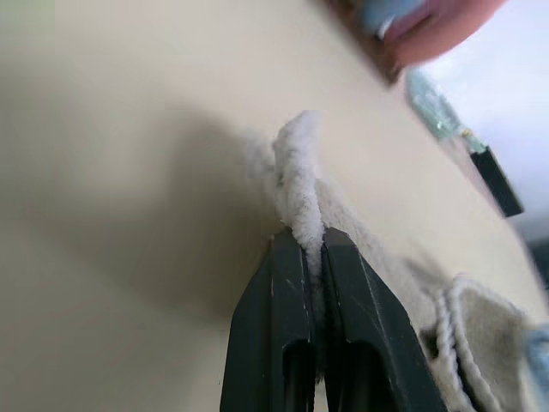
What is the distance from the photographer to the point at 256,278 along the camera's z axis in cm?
7.1

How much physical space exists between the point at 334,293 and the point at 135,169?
9.2cm

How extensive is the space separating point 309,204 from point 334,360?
37 mm

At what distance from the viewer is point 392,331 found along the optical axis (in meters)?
0.061

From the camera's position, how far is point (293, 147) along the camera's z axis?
0.335ft

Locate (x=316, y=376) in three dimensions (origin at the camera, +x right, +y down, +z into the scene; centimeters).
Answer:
(0.8, 3.4, 6.8)

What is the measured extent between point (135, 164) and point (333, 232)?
83 mm

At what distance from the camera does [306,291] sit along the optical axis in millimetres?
68

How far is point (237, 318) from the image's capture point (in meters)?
0.064

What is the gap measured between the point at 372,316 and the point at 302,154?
5.3 centimetres

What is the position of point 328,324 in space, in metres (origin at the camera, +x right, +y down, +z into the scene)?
(0.011, 0.024, 0.068)

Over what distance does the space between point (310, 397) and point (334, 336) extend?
12 mm

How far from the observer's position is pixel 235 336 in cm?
6.2

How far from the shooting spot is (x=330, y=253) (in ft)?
0.243

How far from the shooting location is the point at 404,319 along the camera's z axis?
6.4cm

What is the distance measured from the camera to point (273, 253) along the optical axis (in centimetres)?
7.4

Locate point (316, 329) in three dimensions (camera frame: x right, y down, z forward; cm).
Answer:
(0.9, 2.5, 6.9)
